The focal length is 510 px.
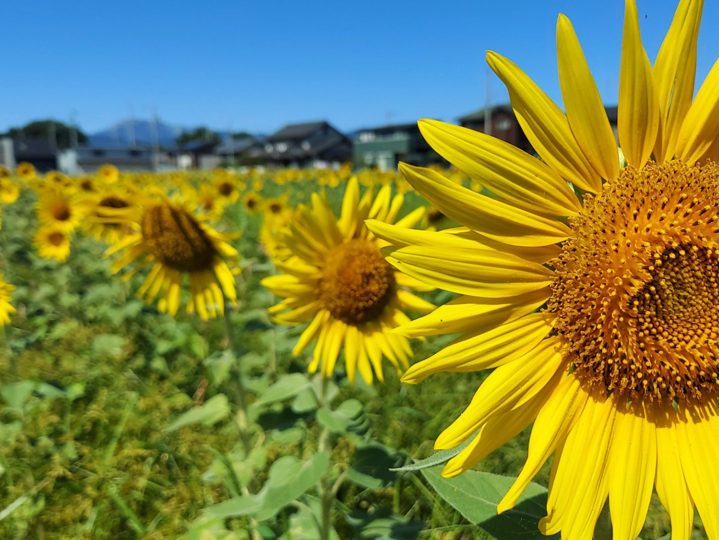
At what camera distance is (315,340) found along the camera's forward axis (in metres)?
2.66

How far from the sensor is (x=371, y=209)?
96.6 inches

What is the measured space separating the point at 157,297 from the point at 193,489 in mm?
2930

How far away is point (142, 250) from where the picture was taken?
3.38m

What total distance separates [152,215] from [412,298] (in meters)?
1.76

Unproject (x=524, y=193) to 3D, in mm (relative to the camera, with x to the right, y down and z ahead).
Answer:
(362, -168, 1083)

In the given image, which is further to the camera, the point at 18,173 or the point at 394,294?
the point at 18,173

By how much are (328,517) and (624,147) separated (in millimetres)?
2008

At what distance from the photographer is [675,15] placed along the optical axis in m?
0.97

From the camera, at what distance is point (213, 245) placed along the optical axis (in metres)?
3.36

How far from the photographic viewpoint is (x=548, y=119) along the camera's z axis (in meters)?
1.03

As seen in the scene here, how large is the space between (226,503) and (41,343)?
13.6ft

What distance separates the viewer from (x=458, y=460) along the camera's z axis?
3.42ft

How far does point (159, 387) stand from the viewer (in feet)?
14.7

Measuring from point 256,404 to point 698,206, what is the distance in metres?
1.96

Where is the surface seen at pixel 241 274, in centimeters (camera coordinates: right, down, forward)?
(-145, 6, 644)

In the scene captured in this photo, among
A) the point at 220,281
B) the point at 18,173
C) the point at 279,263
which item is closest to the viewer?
the point at 279,263

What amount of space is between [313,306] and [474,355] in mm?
1531

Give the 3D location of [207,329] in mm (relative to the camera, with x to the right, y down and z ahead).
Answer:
(-1593, 630, 5505)

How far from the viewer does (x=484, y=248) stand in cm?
110

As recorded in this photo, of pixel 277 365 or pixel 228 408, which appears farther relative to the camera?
pixel 277 365

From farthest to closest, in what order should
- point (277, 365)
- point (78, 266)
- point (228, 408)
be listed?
1. point (78, 266)
2. point (277, 365)
3. point (228, 408)

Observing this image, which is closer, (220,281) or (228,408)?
(228,408)
